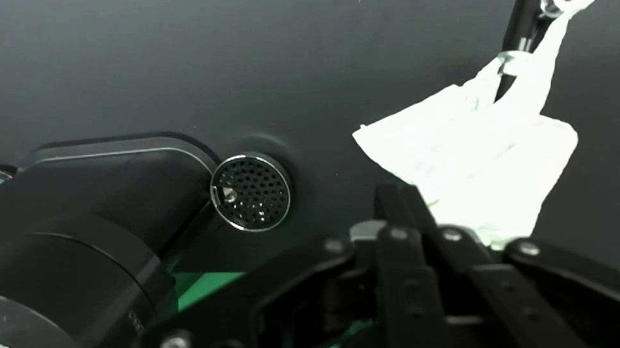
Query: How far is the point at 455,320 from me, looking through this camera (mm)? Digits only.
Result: 98
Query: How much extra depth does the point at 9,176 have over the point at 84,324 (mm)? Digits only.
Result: 277
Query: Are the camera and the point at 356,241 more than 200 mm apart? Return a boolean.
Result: False
